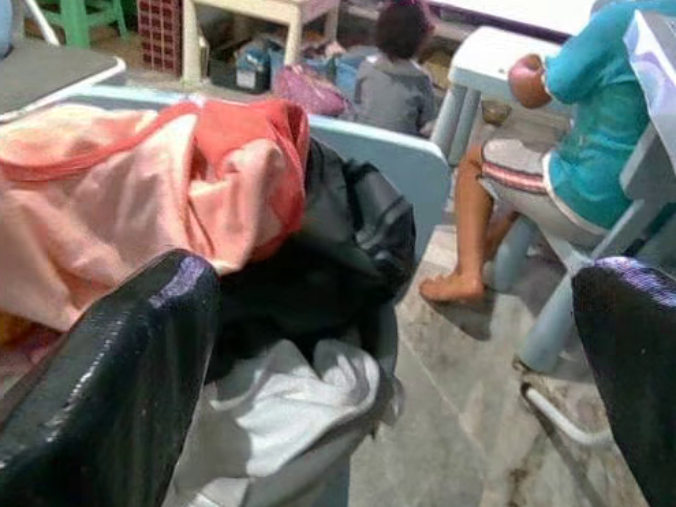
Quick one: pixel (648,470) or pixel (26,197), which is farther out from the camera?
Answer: pixel (26,197)
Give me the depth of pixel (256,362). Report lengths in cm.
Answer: approximately 29 centimetres
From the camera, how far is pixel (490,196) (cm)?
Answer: approximately 128 centimetres
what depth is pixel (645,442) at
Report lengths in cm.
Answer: approximately 8 centimetres
